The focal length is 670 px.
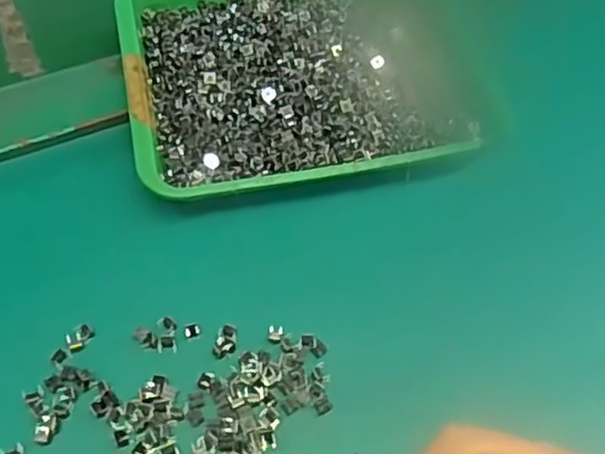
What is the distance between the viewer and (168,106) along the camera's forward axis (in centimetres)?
38.3

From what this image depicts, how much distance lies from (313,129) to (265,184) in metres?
0.043

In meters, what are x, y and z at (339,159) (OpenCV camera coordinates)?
(0.020, -0.037, 0.364)

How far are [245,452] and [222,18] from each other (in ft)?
0.843

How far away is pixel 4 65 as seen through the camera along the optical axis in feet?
1.400

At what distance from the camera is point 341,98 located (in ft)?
1.238

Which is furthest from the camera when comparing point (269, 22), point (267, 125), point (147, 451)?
point (269, 22)

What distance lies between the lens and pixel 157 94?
0.388 meters

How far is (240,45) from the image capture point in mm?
399

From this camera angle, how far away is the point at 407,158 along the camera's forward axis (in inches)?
14.43

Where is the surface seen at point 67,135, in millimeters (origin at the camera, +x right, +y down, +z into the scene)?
(-135, -53, 385)

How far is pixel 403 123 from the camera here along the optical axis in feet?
1.257

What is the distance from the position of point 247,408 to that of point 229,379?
0.63 inches

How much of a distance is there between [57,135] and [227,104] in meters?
0.100

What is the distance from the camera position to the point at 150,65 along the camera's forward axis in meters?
0.397

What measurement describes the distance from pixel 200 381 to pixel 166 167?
120 mm

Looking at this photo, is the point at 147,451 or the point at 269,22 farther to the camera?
the point at 269,22

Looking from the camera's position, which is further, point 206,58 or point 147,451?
point 206,58

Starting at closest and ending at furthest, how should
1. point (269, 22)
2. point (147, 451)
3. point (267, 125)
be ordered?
point (147, 451), point (267, 125), point (269, 22)

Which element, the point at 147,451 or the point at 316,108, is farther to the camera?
the point at 316,108

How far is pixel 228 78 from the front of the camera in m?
0.386

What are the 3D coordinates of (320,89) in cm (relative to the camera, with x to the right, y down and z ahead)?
(1.0, -7.8, 37.9)

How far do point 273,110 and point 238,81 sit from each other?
30 mm
